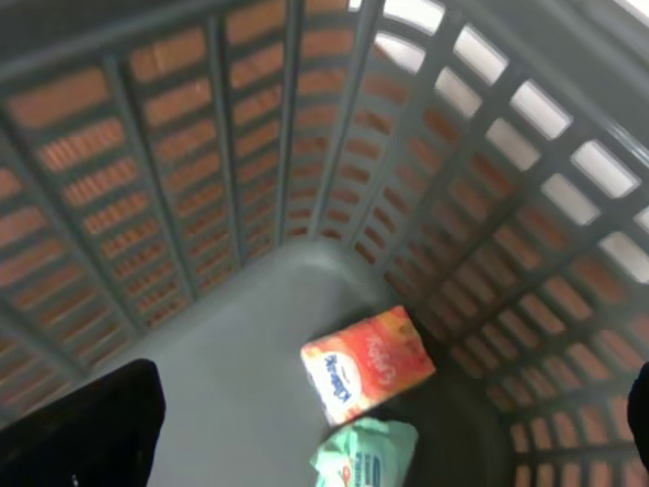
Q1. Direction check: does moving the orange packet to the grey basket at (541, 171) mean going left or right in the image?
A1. right

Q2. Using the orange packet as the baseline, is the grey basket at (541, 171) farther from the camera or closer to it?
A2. closer

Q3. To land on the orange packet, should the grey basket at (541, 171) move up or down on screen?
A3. down

